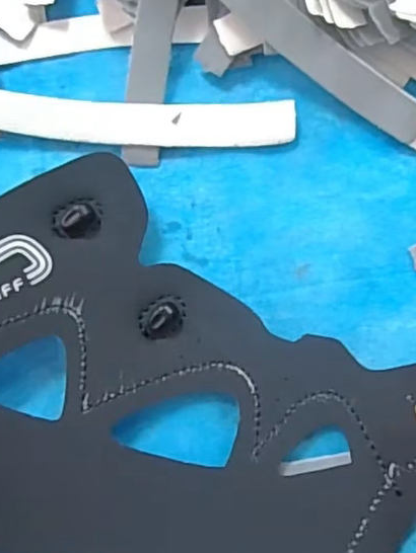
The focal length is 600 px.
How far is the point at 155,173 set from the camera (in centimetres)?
21.0

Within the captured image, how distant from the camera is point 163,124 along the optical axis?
20.4 cm

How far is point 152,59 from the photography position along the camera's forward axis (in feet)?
0.668

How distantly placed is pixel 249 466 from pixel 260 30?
14.0cm

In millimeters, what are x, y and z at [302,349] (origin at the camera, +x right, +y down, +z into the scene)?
(30, 23, 191)

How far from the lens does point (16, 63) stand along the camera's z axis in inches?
8.54

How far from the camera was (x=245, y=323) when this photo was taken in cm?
19.4

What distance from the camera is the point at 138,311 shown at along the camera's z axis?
19.6cm

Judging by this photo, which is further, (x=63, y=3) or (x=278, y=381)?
(x=63, y=3)

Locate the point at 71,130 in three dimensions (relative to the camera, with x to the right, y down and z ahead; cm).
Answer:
(-4.7, -5.0, 20.7)

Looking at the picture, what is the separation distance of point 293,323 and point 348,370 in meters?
0.023

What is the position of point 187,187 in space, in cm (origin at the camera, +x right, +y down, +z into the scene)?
(-0.7, -3.1, 20.9)

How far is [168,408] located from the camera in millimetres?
195

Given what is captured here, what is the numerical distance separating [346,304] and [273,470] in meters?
0.058

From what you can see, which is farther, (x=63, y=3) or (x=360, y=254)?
(x=63, y=3)

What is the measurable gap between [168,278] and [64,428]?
0.059m

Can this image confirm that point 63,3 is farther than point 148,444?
Yes

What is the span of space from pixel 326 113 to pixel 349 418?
0.101 metres

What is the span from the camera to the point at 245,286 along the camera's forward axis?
0.669ft

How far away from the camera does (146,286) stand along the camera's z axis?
0.196 meters

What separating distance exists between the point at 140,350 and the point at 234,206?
59mm
